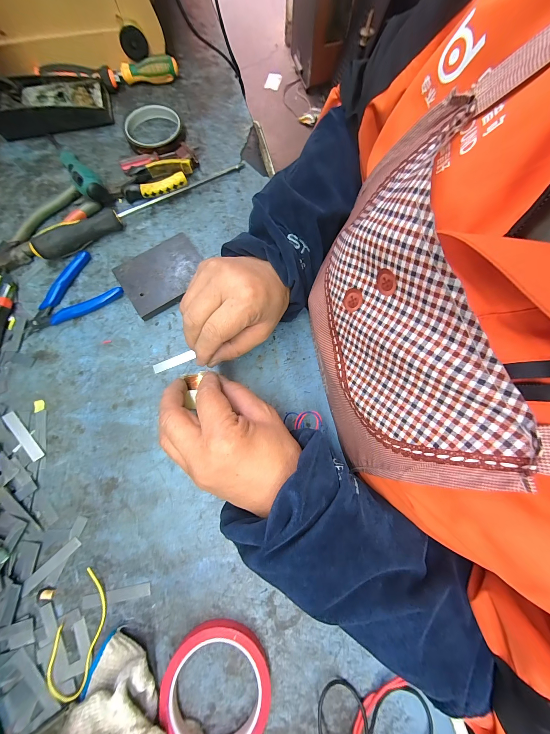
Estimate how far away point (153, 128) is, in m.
0.382
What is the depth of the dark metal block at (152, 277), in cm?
33.8
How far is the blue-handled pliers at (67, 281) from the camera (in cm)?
32.3
